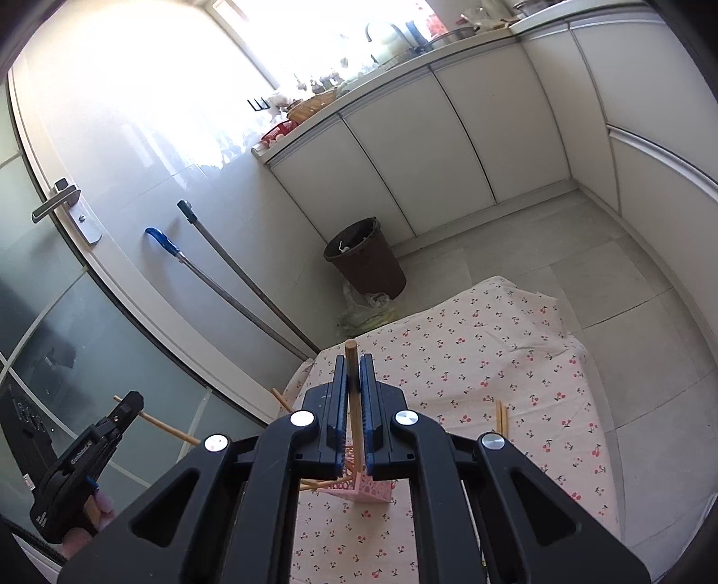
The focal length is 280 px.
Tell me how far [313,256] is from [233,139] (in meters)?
0.635

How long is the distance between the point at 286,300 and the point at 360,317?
308mm

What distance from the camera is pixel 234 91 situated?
1.013 meters

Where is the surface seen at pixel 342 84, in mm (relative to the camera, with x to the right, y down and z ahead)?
(-63, -1139, 1167)

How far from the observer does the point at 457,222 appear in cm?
112.7

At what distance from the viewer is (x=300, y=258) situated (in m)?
1.110

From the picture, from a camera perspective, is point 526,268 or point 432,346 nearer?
point 432,346

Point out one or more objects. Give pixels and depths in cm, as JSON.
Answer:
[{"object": "basket", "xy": [359, 483], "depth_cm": 28.4}]

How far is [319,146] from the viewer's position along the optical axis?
0.998 m

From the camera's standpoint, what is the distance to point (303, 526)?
0.350m

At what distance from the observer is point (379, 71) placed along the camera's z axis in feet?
3.543

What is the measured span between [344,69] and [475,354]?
1.592 metres

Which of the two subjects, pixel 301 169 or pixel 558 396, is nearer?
pixel 558 396

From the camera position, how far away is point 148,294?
435mm

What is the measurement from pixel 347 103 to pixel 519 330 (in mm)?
950

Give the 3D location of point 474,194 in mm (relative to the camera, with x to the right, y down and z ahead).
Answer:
(501, -425, 1022)

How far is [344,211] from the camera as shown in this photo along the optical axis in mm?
1185

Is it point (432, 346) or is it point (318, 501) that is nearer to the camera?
point (318, 501)
